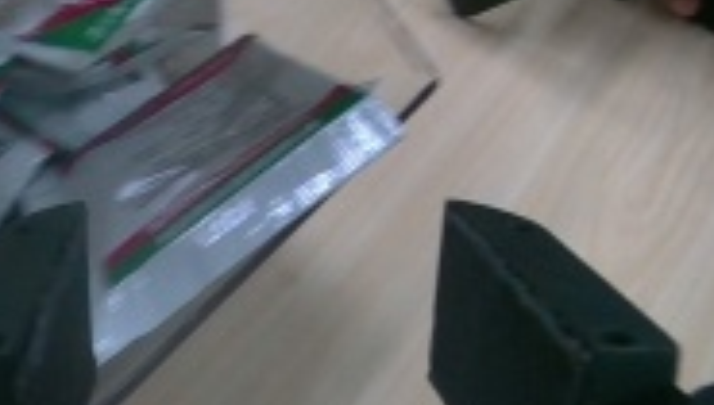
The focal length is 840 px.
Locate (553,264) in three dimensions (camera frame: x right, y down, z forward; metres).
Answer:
(0.019, 0.006, 0.092)

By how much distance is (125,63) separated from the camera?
0.740ft

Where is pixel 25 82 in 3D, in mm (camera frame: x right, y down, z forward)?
(-82, -30, 198)

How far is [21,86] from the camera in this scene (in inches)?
7.80

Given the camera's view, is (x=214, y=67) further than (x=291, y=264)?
No

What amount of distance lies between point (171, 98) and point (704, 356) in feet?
0.608

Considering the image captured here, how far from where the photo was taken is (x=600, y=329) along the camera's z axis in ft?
0.260

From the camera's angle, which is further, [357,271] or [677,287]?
[677,287]

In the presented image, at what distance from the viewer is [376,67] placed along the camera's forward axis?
0.728 feet

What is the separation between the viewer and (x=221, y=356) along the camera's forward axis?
23.3cm

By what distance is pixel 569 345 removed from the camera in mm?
78

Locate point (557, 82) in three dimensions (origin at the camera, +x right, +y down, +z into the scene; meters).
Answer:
(0.080, -0.049, 0.370)

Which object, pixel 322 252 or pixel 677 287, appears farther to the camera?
pixel 677 287

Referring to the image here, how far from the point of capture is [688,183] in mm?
346

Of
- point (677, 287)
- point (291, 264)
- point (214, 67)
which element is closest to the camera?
point (214, 67)

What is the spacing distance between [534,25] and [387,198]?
14.4cm

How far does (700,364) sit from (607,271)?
1.54 inches

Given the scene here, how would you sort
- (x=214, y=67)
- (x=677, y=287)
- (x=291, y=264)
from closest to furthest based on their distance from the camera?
(x=214, y=67) < (x=291, y=264) < (x=677, y=287)

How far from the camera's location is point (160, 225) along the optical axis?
0.167m

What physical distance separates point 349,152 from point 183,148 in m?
0.040

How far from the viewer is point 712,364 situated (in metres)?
0.286

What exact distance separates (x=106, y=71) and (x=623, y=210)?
19.7 cm
